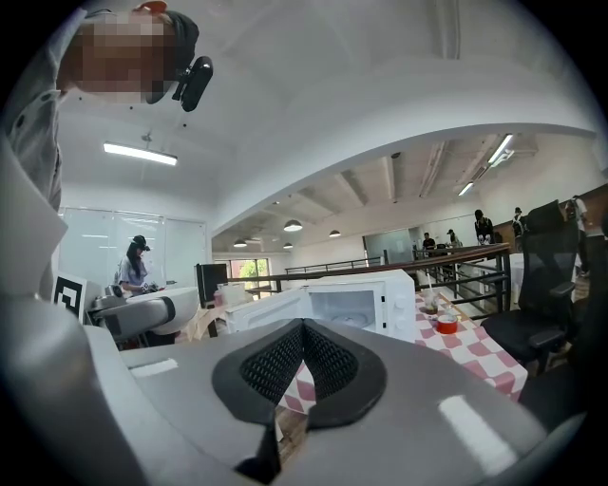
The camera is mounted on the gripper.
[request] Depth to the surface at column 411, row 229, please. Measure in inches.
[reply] 197.0 inches.
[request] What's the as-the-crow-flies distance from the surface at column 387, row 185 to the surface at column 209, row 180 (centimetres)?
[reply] 597.1 centimetres.
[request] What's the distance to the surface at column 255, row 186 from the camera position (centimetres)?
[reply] 234.2 centimetres.
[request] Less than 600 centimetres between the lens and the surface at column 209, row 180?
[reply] Yes.
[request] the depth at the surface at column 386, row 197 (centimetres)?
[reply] 561.8 centimetres.
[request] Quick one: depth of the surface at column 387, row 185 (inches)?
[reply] 190.2 inches.
